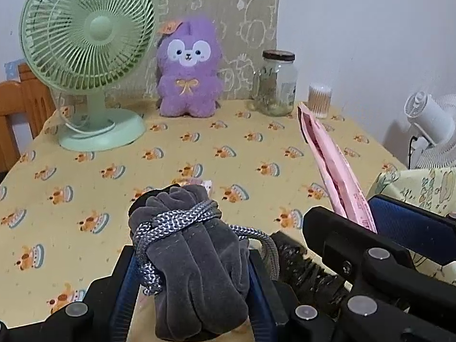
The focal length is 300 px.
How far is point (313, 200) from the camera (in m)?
0.366
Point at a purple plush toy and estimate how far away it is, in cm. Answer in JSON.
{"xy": [189, 53], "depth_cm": 57.0}
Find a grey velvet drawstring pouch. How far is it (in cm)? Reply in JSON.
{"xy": [202, 261], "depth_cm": 9.8}
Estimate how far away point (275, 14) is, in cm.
60.8
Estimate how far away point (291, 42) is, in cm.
64.7
